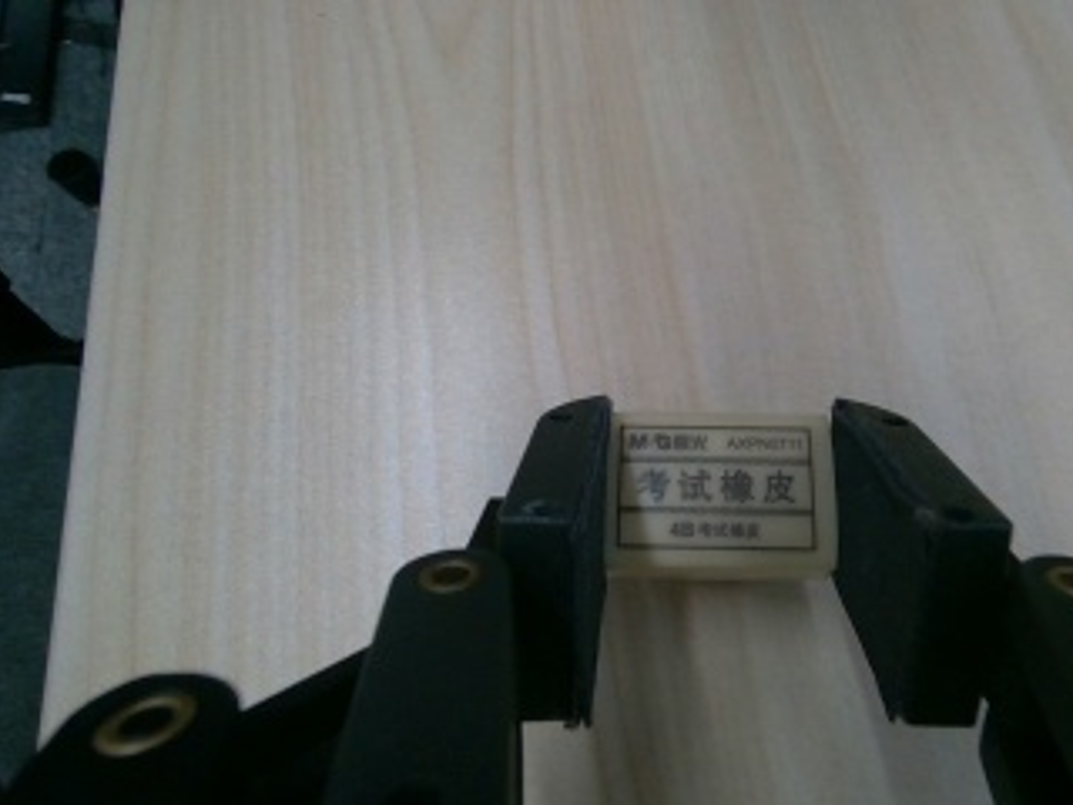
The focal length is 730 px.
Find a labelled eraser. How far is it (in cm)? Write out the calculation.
Position in the image: (719, 477)
Opposite edges: (722, 417), (722, 578)
Span in pixels = 578 - 417 = 161 px
Actual span ~ 1.9 cm
Distance = focal length * actual span / span in pixels = 730 * 1.9 / 161 = 8.6 cm
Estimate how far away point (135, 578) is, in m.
0.113
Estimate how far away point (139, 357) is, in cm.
12.6
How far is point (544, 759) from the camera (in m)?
0.107
